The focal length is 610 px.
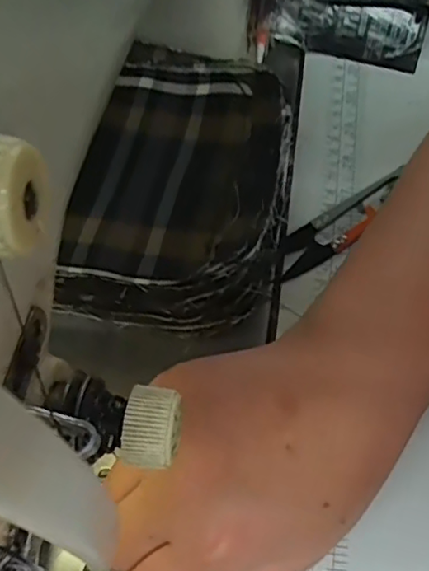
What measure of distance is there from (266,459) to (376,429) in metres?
0.04

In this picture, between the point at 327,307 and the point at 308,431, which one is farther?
the point at 327,307

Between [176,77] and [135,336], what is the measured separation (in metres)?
0.12

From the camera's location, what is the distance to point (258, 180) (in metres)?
0.27

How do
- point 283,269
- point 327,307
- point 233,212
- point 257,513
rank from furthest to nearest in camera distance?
point 283,269
point 233,212
point 327,307
point 257,513

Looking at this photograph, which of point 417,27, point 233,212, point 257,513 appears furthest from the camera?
point 417,27

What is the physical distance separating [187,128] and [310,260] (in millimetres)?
88

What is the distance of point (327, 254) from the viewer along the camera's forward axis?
0.32 m

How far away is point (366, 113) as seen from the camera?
1.177 ft

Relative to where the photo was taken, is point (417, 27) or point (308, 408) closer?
point (308, 408)

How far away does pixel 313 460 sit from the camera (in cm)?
19.5

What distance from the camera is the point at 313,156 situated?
34.8 cm

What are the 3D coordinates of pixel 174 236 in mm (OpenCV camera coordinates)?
(-16, -20, 262)

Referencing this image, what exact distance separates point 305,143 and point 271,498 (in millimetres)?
225

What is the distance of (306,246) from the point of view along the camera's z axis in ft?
1.04

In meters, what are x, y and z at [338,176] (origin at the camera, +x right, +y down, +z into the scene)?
(0.069, -0.060, 0.339)

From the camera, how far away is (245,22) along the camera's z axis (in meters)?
0.34

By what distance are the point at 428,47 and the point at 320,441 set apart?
0.28 m

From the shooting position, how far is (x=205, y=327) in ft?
0.94

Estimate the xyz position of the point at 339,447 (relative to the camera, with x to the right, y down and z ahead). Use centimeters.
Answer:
(4.2, 5.5, 19.7)

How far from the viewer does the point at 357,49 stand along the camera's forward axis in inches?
14.73

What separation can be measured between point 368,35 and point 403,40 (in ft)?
0.07
